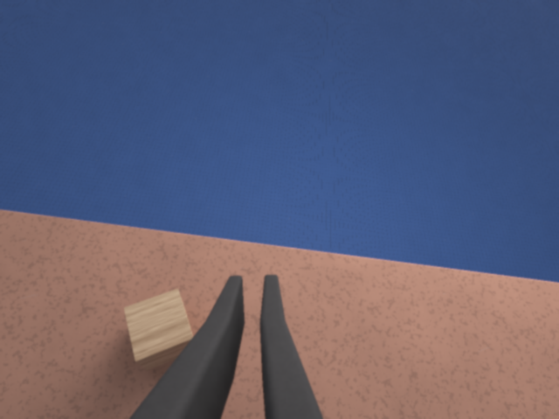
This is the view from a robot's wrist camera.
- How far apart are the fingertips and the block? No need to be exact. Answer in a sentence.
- Distance is 16cm.
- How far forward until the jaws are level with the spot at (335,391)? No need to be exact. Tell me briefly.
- 14cm.
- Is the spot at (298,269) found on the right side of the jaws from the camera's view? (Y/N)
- Y
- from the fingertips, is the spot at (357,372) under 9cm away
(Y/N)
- N
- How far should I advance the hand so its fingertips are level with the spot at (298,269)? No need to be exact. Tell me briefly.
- Approximately 21cm.
